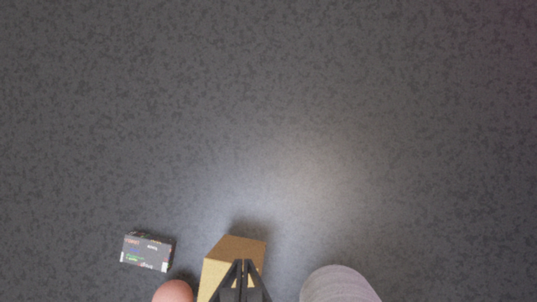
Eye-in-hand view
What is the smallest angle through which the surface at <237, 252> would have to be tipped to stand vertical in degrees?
about 0°
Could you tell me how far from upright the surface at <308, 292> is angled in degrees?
about 3°
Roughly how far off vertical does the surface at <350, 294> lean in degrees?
about 1°
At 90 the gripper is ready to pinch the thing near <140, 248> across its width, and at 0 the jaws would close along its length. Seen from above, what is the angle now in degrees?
about 12°
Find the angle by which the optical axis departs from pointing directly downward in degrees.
about 5°
